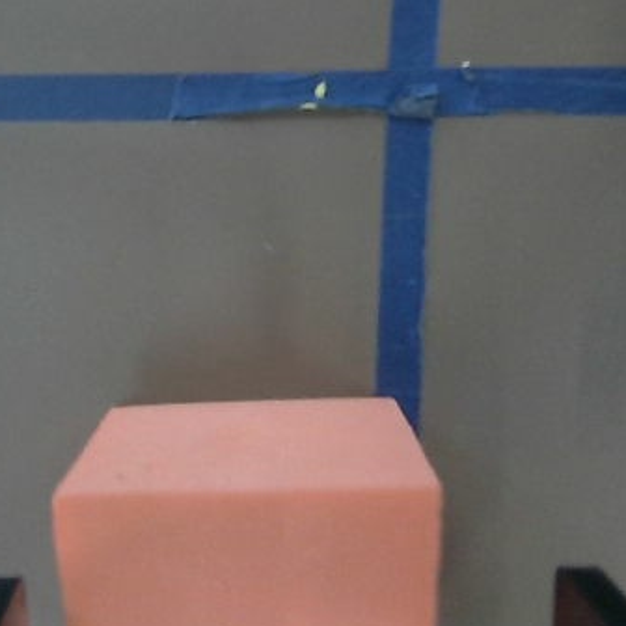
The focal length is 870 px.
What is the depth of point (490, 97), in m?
0.181
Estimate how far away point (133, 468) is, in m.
0.145
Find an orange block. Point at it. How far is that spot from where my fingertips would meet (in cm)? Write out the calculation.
Where the fingertips would meet: pixel (284, 594), depth ≈ 16.0 cm
Orange block: pixel (246, 548), depth ≈ 13.3 cm
Ahead = object depth − fingertip depth = 13.3 − 16.0 = -2.7 cm
Right of the fingertips ≈ -0.8 cm
Down from the fingertips ≈ -1.7 cm
Distance = √(ahead² + right² + down²) = √((-2.7)² + (-0.8)² + (-1.7)²) = 3.3 cm
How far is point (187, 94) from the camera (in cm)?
18.4
